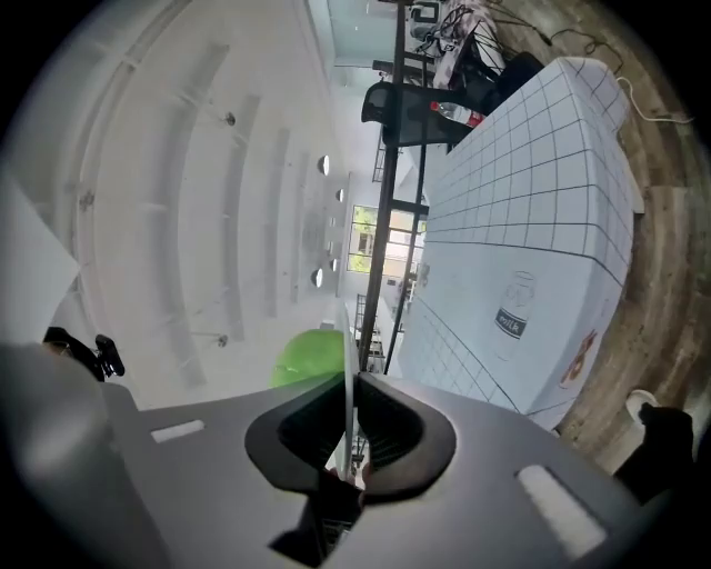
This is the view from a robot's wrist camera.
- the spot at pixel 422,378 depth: 66.2 cm.
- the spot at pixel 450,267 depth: 58.7 cm.
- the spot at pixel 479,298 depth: 40.8 cm.
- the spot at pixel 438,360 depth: 57.0 cm.
